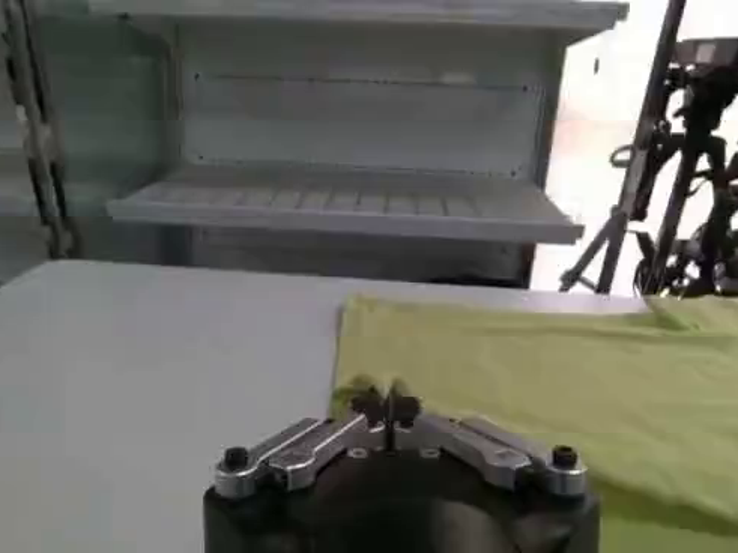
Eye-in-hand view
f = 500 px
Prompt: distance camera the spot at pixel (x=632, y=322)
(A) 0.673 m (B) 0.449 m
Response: (B) 0.449 m

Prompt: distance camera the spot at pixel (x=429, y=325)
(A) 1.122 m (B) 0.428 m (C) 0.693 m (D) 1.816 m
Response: (B) 0.428 m

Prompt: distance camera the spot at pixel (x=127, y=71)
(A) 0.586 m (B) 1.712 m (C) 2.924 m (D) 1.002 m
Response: (D) 1.002 m

